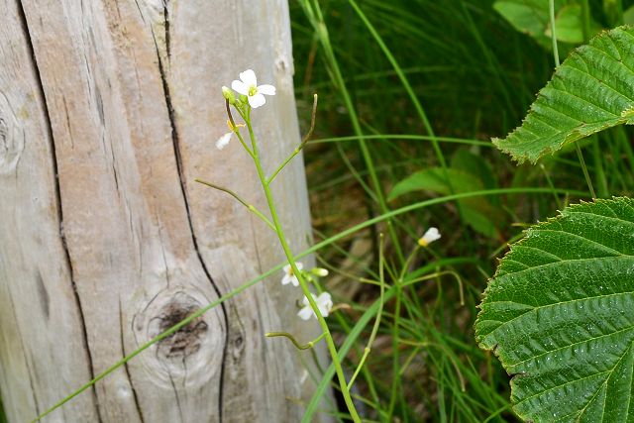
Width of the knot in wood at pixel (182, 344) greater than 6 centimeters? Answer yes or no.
no
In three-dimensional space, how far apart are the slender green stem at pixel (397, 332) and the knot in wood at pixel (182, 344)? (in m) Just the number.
0.064
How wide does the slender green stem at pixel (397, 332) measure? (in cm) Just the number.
0.1
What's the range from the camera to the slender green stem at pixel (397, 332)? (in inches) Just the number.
14.8
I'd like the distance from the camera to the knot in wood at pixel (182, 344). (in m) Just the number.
0.355
